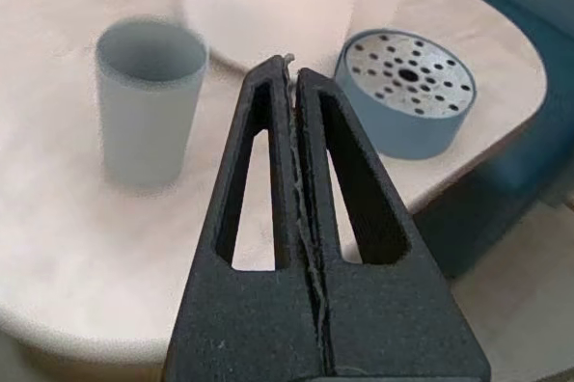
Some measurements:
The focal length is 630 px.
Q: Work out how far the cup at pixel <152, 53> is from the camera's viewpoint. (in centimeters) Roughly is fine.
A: 45 centimeters
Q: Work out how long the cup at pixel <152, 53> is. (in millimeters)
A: 127 millimeters
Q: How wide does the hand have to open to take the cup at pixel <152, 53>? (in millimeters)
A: 65 millimeters
